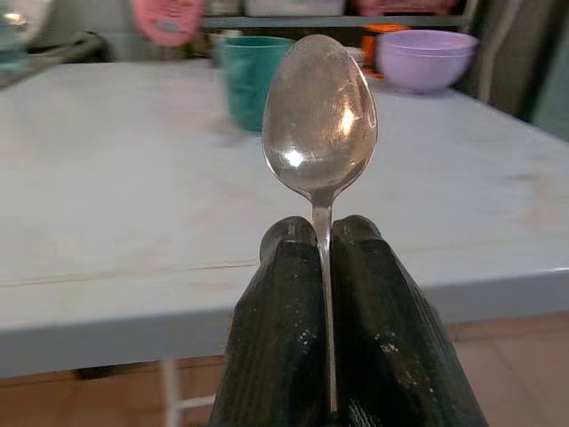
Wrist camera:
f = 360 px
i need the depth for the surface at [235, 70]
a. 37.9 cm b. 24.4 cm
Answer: a
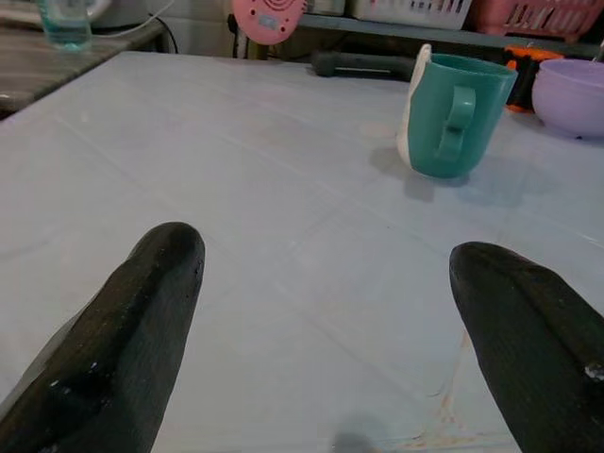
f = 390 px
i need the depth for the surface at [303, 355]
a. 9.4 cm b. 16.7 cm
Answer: b
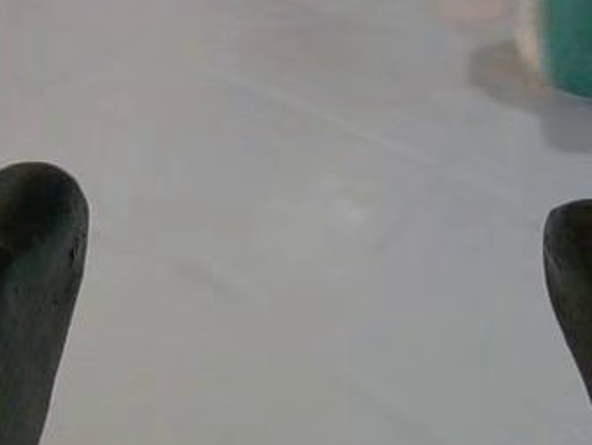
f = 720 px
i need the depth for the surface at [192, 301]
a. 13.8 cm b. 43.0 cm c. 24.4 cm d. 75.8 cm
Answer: c
